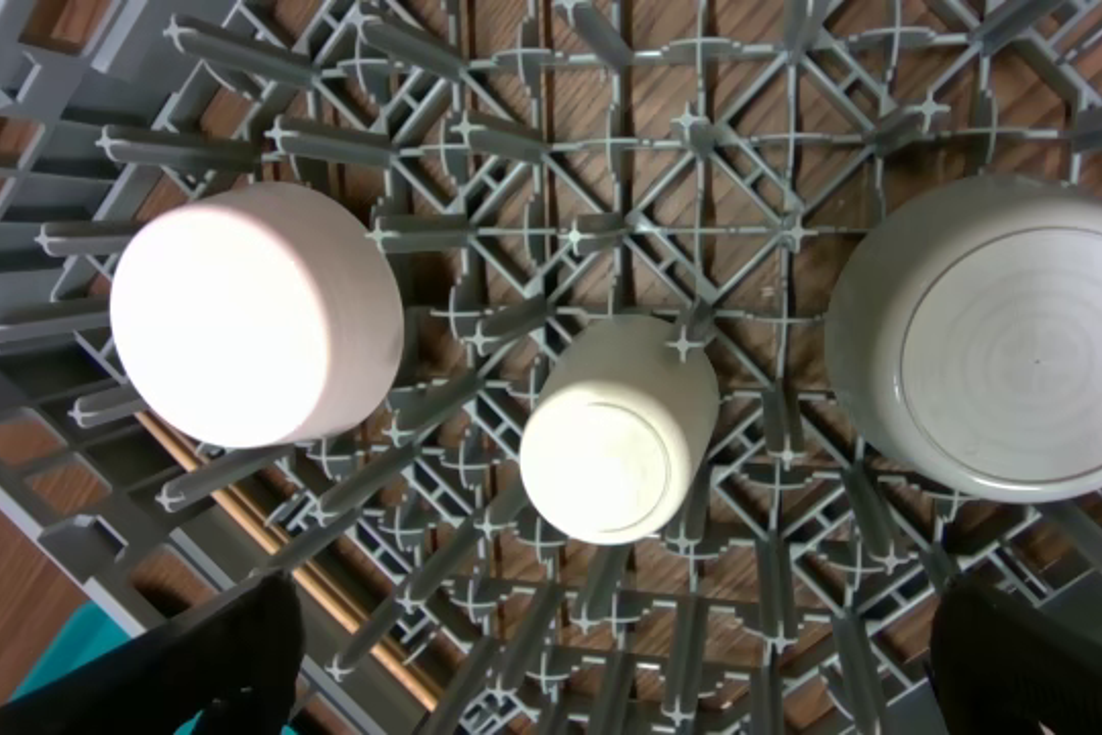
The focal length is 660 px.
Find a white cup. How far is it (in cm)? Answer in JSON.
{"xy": [256, 288], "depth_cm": 25.3}
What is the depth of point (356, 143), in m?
0.28
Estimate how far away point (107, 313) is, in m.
0.34
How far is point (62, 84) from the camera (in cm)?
27.8
